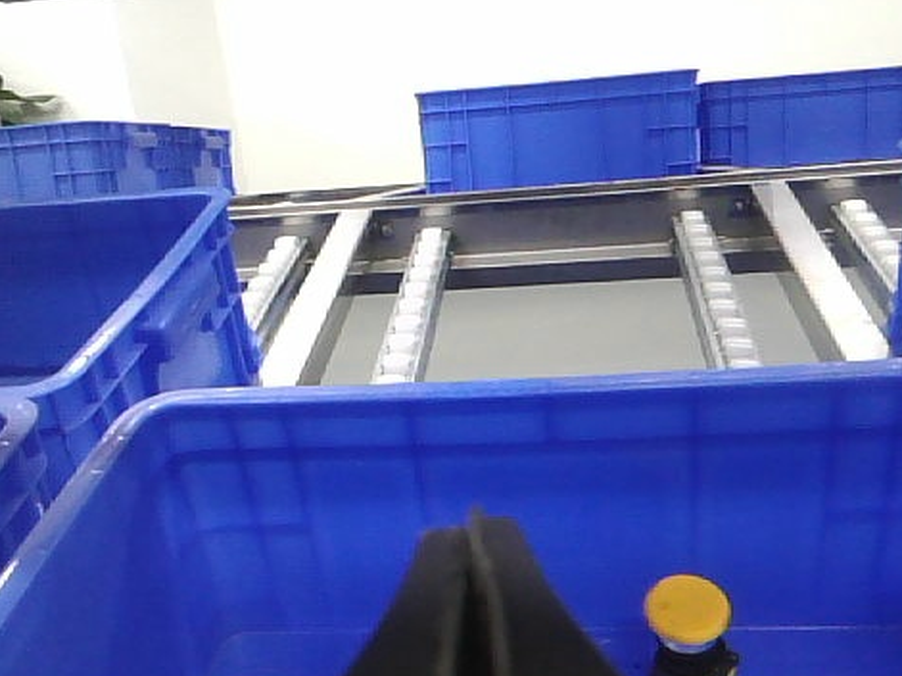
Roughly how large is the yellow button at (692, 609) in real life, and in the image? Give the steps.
Real span: about 3.7 cm
Edges: (645, 609), (730, 609)
Span in the image = 730 - 645 = 85 px
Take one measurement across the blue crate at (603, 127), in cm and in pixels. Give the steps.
Real span: about 40.3 cm
Edges: (422, 145), (695, 121)
Span in the image = sqrt((695 - 422)^2 + (145 - 121)^2) = 274 px
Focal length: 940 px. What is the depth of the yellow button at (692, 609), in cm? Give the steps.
Distance = focal length * real span / span in the image = 940 * 3.7 / 85 = 40.9 cm
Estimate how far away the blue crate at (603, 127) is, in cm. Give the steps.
Distance = focal length * real span / span in the image = 940 * 40.3 / 274 = 138.3 cm
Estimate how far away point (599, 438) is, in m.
0.457
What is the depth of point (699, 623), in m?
0.421
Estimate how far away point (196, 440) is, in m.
0.483
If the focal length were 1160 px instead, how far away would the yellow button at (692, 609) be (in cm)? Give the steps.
Distance = focal length * real span / span in the image = 1160 * 3.7 / 85 = 50.5 cm
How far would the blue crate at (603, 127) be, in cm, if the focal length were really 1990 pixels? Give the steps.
Distance = focal length * real span / span in the image = 1990 * 40.3 / 274 = 292.7 cm
